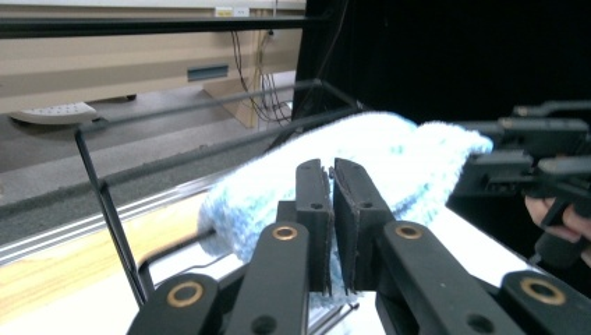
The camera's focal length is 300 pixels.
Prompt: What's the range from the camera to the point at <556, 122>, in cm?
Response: 18.5 cm.

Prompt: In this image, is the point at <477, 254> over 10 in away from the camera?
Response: Yes.

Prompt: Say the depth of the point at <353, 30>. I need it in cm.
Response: 132.1 cm.

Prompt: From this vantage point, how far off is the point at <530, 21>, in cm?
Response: 93.9 cm.

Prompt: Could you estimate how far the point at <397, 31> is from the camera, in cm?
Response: 130.4 cm.

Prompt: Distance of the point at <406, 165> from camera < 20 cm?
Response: Yes.

